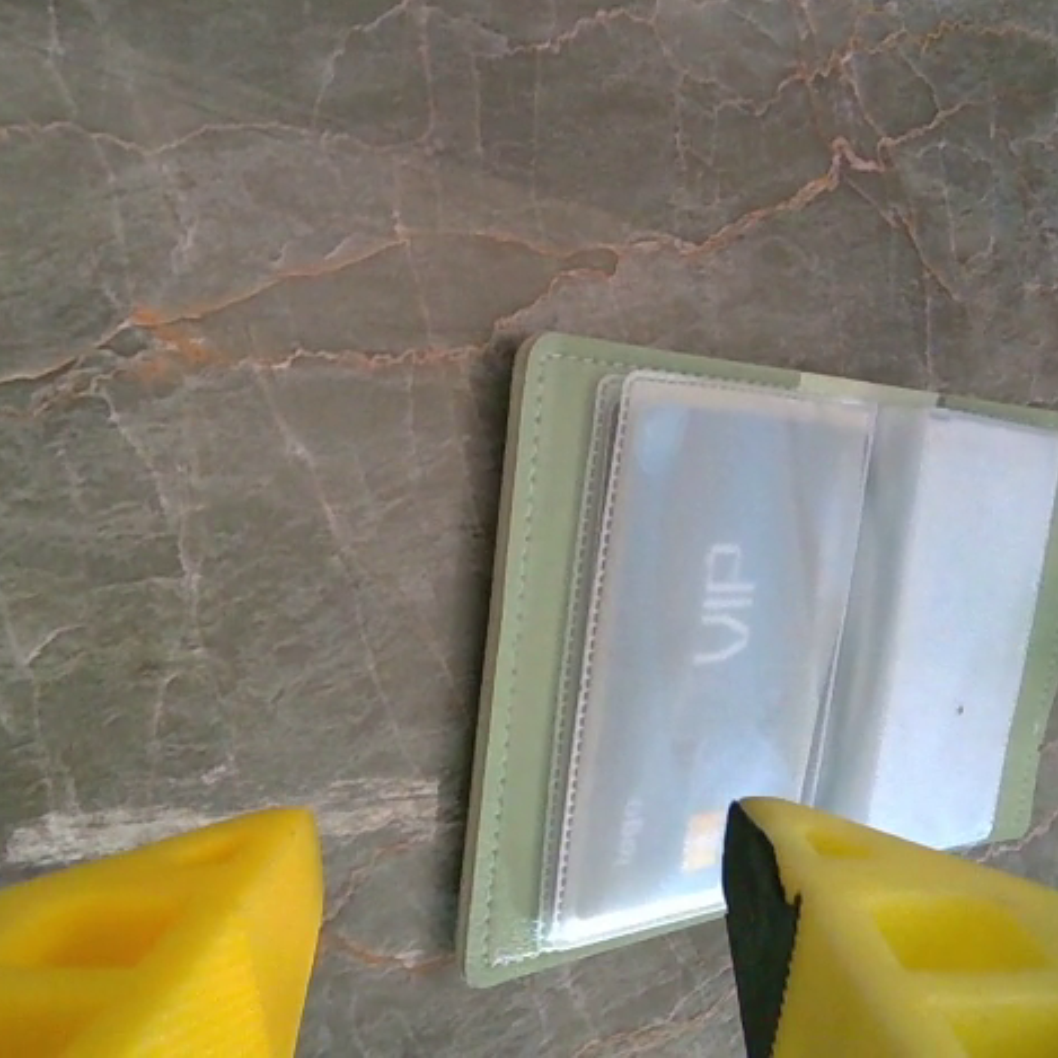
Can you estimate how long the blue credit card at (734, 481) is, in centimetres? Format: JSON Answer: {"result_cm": 9.4}
